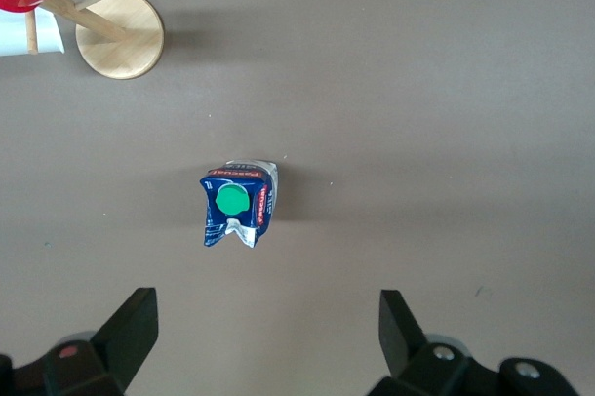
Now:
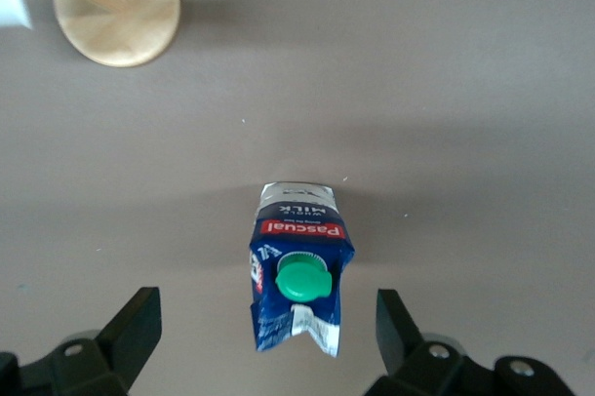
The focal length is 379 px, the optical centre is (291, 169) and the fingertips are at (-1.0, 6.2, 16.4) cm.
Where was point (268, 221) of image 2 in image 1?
[215, 170]
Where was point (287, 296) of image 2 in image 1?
[222, 210]
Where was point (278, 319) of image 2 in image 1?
[218, 227]
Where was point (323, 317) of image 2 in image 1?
[245, 224]
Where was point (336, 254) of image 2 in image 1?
[252, 185]
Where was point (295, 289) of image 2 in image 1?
[227, 206]
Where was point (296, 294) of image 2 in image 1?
[227, 209]
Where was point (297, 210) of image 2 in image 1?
[237, 166]
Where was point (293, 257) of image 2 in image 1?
[225, 186]
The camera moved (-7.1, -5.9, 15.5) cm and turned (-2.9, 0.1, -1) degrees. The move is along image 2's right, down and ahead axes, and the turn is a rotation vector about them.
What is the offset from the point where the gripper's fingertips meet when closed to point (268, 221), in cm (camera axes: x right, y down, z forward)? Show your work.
In image 1: (215, 170)
Lens distortion: small
Without the rotation = (215, 170) rotated by (2.9, -0.1, 1) degrees = (214, 149)
Parallax in y = 149 - 221 = -72 px
Pixels from centre = 149 - 169 = -20 px
Depth = (focal length * move down - pixels from centre * move ahead) / parallax = (379 * (-5.9) - (-20) * 15.5) / (-72) = (-2236.1 - (-310)) / (-72) = -1926.1 / (-72) = 26.8 cm
Right of the camera = (x - centre x) * depth / focal length = (268 - 291) * 26.8 / 379 = -1.6 cm
Down from the camera = (y - centre y) * depth / focal length = (221 - 169) * 26.8 / 379 = 3.7 cm
Offset = (right, down, depth) - fingertips = (-1.6, 3.7, 26.8) - (-1.0, 6.2, 16.4) = (-0.6, -2.5, 10.4) cm
Between the fingers? no
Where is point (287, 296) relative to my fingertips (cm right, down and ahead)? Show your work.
In image 1: (222, 210)
Lens distortion: small
Without the rotation = (222, 210) rotated by (2.9, -0.1, 1) degrees = (221, 189)
Parallax in y = 189 - 296 = -107 px
Pixels from centre = 189 - 169 = 20 px
Depth = (focal length * move down - pixels from centre * move ahead) / parallax = (379 * (-5.9) - 20 * 15.5) / (-107) = (-2236.1 - 310) / (-107) = -2546.1 / (-107) = 23.8 cm
Right of the camera = (x - centre x) * depth / focal length = (287 - 291) * 23.8 / 379 = -0.3 cm
Down from the camera = (y - centre y) * depth / focal length = (296 - 169) * 23.8 / 379 = 8.0 cm
Offset = (right, down, depth) - fingertips = (-0.3, 8.0, 23.8) - (-1.0, 6.2, 16.4) = (0.7, 1.8, 7.4) cm
Between the fingers? no
